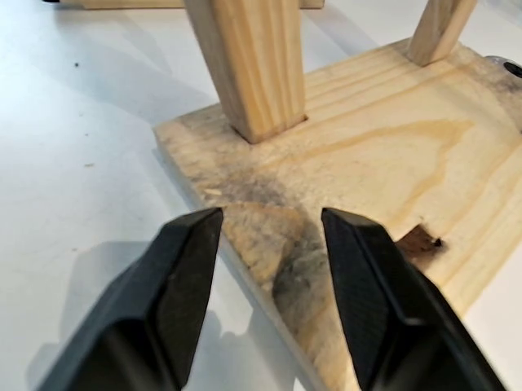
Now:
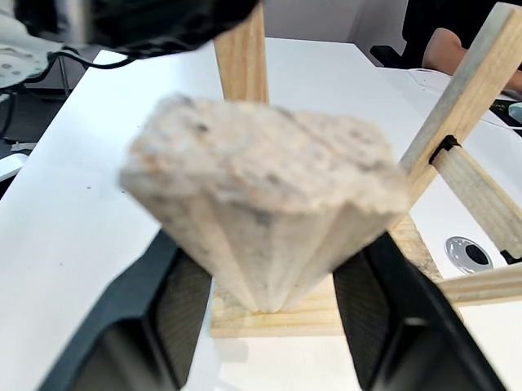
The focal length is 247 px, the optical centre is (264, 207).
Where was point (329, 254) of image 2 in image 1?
moved
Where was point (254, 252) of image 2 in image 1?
moved
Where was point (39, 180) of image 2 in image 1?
out of view
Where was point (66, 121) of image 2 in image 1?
out of view
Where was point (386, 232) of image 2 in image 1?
on the gripper
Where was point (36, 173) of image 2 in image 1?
out of view
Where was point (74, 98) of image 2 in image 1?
out of view
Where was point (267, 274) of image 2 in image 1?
moved
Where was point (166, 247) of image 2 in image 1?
on the gripper
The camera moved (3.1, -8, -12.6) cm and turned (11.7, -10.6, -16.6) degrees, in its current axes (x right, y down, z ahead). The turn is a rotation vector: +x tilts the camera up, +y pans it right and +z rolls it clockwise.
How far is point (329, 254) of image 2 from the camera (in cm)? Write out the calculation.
In image 1: it moved, so can't triangulate
Depth by eye ≈ 6.7 cm
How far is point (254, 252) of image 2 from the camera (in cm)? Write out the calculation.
In image 1: it moved, so can't triangulate
Depth by eye ≈ 6.2 cm
